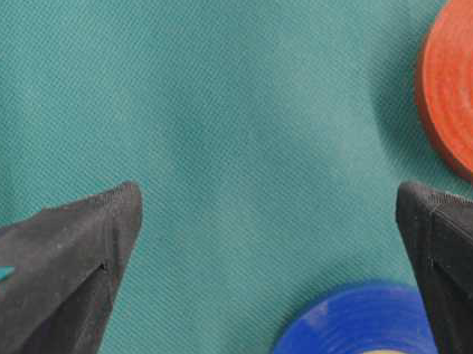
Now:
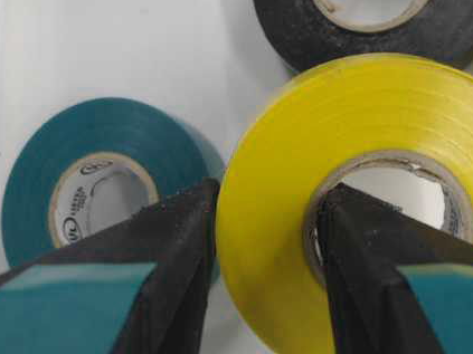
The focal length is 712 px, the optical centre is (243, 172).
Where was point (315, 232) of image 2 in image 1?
moved
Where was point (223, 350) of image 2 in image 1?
out of view
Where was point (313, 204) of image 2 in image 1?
moved
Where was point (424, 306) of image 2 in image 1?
on the gripper
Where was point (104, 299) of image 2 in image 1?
on the gripper
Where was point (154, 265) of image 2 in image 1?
on the gripper
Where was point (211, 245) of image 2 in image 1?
on the gripper
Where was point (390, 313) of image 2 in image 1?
on the gripper
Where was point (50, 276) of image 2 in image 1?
on the gripper
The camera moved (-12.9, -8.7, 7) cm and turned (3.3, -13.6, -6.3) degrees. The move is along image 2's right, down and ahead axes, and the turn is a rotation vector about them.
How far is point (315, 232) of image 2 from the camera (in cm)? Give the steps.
In image 1: it moved, so can't triangulate
Depth ≈ 13.5 cm
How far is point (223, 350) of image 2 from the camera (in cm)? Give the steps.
In image 1: out of view, so can't triangulate
Depth ≈ 21.4 cm
